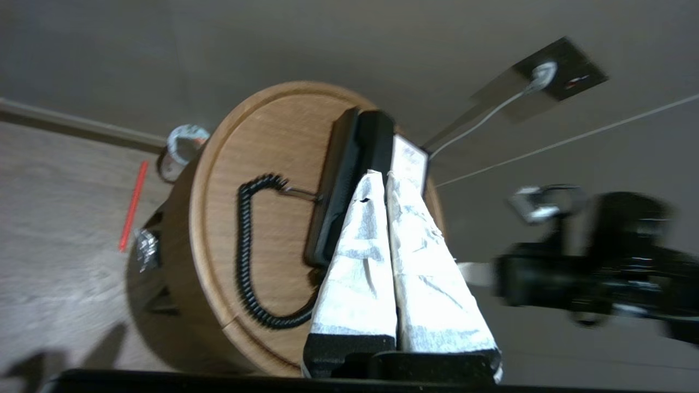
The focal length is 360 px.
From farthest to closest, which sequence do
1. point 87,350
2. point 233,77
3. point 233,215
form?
point 87,350 > point 233,77 > point 233,215

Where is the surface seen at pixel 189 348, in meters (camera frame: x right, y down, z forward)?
(-0.423, 0.378, 0.906)

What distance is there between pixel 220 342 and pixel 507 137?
81.5cm

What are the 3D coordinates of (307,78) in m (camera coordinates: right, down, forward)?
(-0.084, -0.232, 0.657)

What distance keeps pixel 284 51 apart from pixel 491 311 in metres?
0.860

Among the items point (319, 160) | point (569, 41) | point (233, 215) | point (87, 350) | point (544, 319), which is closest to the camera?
point (233, 215)

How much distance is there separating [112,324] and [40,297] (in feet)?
0.498

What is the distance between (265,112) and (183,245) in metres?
0.198

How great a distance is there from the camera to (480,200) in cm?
110.4

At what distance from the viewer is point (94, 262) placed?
0.823 m

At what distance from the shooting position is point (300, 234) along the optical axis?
0.443 meters

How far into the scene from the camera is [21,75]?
2.114ft

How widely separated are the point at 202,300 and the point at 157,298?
0.634 meters

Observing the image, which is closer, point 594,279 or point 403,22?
point 594,279

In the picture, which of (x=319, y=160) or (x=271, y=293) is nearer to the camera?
(x=271, y=293)

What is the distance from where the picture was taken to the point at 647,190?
2.478 ft

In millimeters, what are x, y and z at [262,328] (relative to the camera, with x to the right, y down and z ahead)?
(-98, 137, 384)

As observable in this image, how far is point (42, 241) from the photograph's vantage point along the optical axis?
2.522 feet

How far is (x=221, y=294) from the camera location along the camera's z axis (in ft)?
1.181

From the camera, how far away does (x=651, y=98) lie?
73.8 cm

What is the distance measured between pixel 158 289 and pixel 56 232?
25.6cm

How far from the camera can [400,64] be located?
616mm

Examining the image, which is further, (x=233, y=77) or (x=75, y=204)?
(x=75, y=204)
